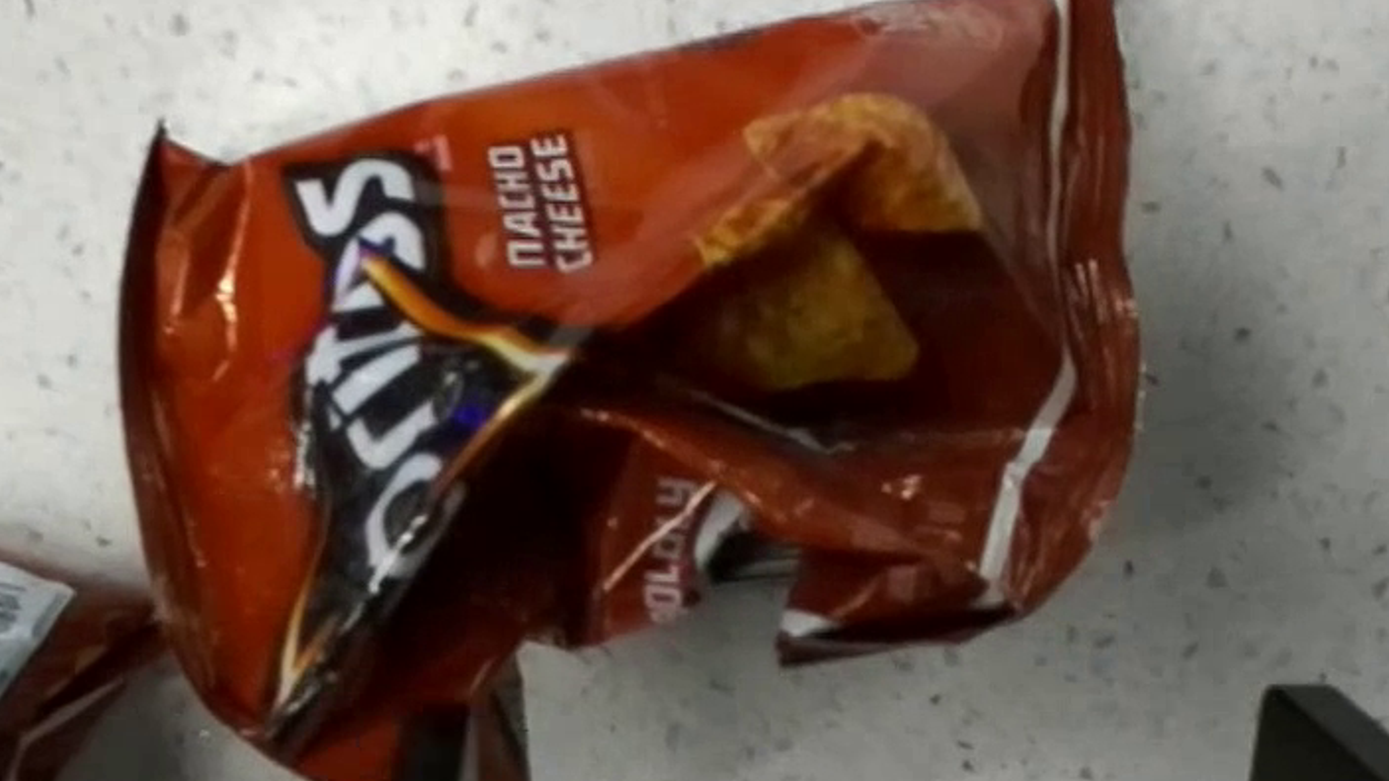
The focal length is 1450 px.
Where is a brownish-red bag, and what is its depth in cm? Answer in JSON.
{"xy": [647, 321], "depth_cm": 17.3}
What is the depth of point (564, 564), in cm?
19.2
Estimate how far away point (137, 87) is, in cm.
22.9
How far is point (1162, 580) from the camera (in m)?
0.234
